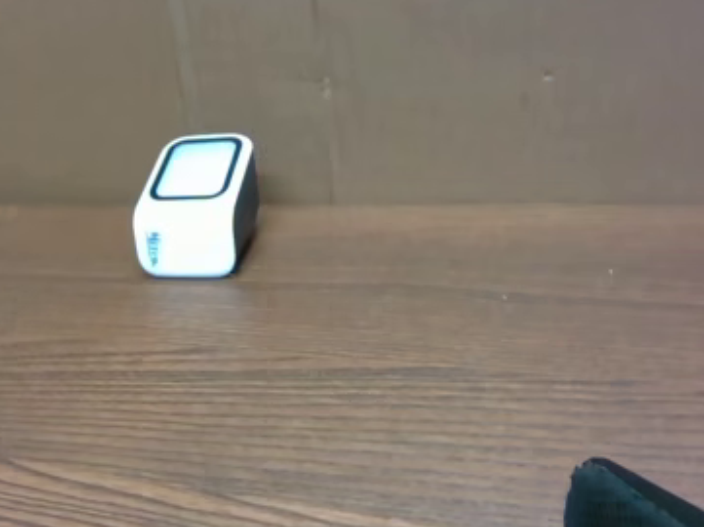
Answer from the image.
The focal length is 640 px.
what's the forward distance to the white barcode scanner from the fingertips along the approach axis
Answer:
415 mm
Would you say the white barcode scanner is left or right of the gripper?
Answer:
left
